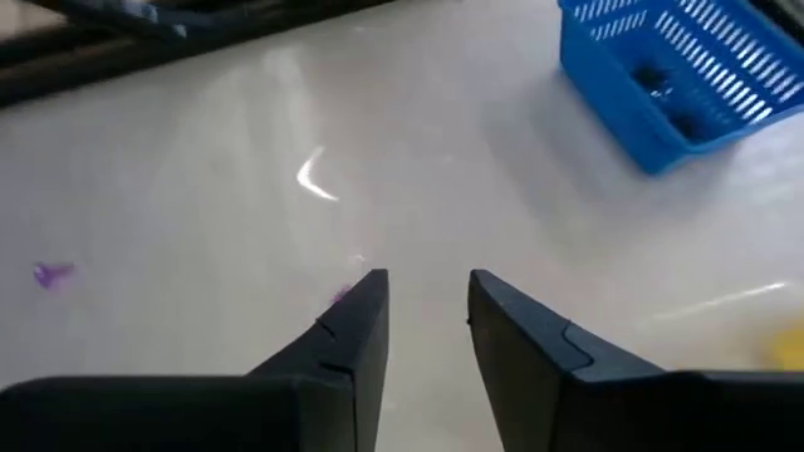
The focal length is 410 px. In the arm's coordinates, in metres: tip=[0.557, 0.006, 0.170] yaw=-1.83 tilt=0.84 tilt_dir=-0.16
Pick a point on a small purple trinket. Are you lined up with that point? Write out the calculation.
Small purple trinket: pixel (48, 271)
Spot straight below the gripper: (446, 374)
Error right in the picture ≈ -0.288 m
Error up in the picture ≈ 0.073 m
Picture right, in the arm's axes = (cos(yaw), sin(yaw)) = (cos(-1.83), sin(-1.83)) = (-0.256, -0.967)
Picture up, in the arm's axes = (-sin(yaw), cos(yaw)) = (0.967, -0.256)
Move = error right × picture right + error up × picture up = -0.288 × (-0.256, -0.967) + 0.073 × (0.967, -0.256) = (0.144, 0.260) m
Goal = tip + move = (0.557, 0.006) + (0.144, 0.260) = (0.701, 0.266) m
Distance to move = √(0.144² + 0.260²) = 0.297 m
Lined up (within 0.02 m)? 0.297 ≥ 0.02, so no
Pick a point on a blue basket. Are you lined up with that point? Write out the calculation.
Blue basket: pixel (685, 67)
Spot straight below the gripper: (446, 374)
Error right in the picture ≈ 0.205 m
Error up in the picture ≈ 0.231 m
Picture right, in the arm's axes = (cos(yaw), sin(yaw)) = (cos(-1.83), sin(-1.83)) = (-0.256, -0.967)
Picture up, in the arm's axes = (-sin(yaw), cos(yaw)) = (0.967, -0.256)
Move = error right × picture right + error up × picture up = 0.205 × (-0.256, -0.967) + 0.231 × (0.967, -0.256) = (0.171, -0.257) m
Goal = tip + move = (0.557, 0.006) + (0.171, -0.257) = (0.728, -0.251) m
Distance to move = √(0.171² + (-0.257)²) = 0.309 m
Lined up (within 0.02 m)? 0.309 ≥ 0.02, so no
